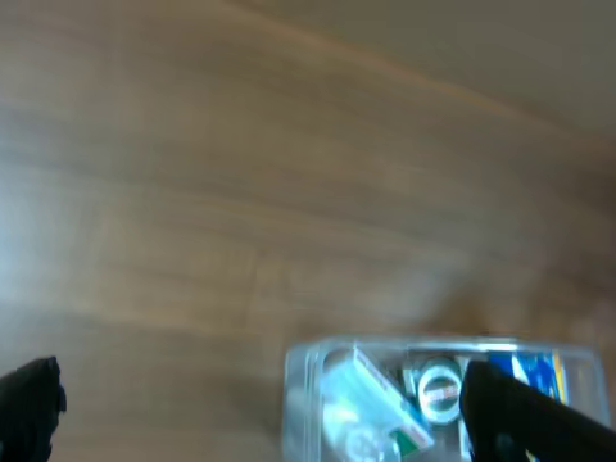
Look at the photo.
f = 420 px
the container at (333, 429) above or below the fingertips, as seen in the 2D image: Below.
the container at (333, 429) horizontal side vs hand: Right.
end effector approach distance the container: 218 mm.
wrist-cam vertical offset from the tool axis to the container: 291 mm down.
